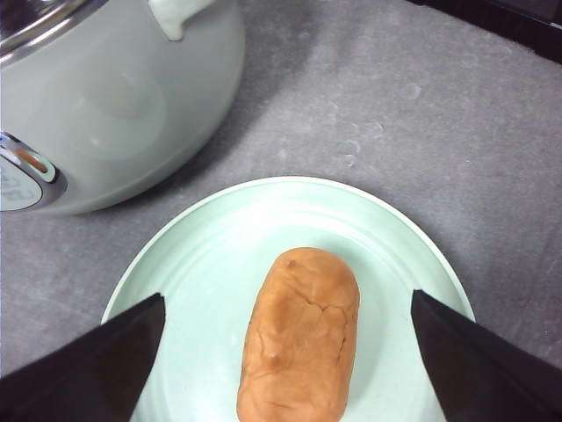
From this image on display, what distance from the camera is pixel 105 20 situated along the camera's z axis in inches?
7.24

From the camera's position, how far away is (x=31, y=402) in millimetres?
69

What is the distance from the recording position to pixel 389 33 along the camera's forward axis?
1.058 feet

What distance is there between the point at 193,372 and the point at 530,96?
28.2 centimetres

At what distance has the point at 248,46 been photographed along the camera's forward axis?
0.35m

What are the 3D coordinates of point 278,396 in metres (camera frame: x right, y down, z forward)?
(-0.004, 0.078, 0.166)

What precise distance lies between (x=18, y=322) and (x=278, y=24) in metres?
0.31

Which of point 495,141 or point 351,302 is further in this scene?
point 495,141

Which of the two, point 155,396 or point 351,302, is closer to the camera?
point 351,302

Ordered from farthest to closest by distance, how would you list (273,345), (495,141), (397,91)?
(397,91), (495,141), (273,345)

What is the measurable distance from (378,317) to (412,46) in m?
0.21

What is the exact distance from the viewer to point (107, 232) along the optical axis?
285 mm

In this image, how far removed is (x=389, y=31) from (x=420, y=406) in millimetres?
274

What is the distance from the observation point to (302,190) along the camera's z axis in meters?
0.25

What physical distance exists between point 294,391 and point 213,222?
0.12 meters

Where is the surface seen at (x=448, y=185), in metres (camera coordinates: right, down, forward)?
(0.102, -0.015, 0.255)

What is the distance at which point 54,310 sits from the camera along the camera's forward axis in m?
0.26

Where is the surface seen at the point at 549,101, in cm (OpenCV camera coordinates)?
(17.6, -7.3, 26.9)

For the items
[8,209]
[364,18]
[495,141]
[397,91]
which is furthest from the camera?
[364,18]

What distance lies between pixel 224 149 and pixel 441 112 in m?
0.16

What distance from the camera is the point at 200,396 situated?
222mm

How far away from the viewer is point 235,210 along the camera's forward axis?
10.03 inches

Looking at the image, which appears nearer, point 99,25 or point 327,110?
point 99,25
